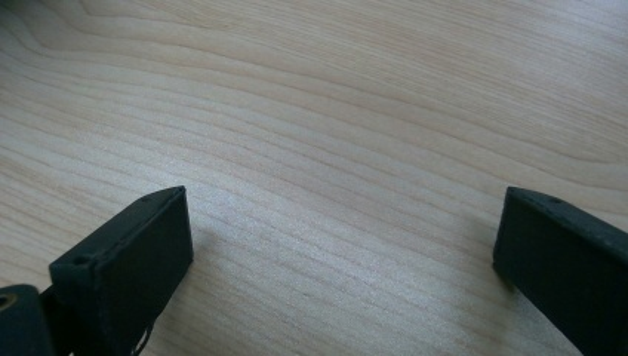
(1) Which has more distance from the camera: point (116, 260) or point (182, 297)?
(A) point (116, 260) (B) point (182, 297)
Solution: B
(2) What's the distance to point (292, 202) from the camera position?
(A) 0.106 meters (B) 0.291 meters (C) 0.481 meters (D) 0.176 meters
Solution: A
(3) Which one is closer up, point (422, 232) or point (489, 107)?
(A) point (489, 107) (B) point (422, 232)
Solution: B
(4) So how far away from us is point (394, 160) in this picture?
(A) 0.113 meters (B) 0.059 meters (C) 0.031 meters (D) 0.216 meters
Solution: A
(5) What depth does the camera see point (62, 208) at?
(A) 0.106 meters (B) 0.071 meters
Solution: A
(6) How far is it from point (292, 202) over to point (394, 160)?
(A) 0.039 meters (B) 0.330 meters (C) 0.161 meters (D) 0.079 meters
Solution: A
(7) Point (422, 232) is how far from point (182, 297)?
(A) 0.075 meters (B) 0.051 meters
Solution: A
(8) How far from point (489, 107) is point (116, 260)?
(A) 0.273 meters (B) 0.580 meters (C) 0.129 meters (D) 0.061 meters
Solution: C
